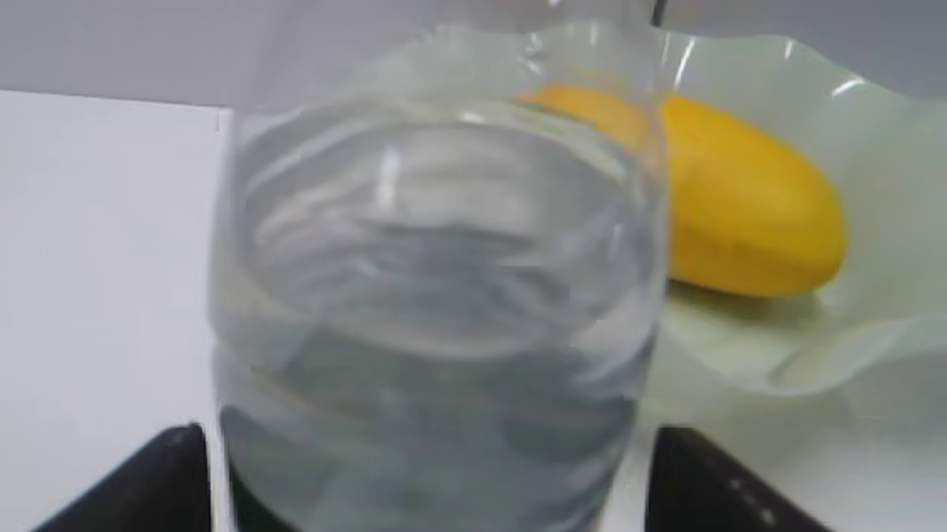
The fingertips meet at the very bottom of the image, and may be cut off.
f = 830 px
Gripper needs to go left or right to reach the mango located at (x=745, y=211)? Right
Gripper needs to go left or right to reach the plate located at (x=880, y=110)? Right
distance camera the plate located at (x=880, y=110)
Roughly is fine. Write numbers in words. Twelve inches
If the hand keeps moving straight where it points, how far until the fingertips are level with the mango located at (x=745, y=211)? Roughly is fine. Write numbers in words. Six inches
